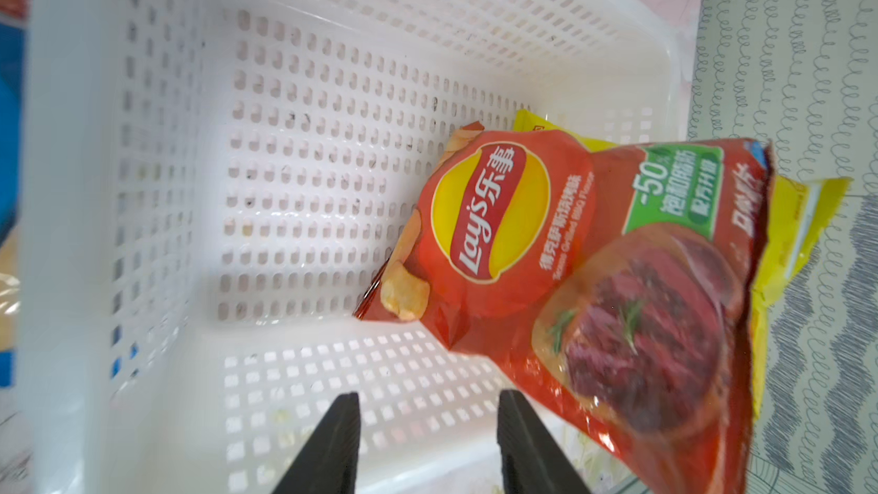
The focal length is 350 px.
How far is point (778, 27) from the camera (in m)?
0.498
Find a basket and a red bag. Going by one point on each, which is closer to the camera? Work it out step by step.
Basket: at (266, 56), depth ~ 20.9 cm
Red bag: at (573, 264), depth ~ 16.0 cm
Depths: 16.0 < 20.9
Answer: red bag
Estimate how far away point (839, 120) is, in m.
0.447
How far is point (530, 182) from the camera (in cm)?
18.8
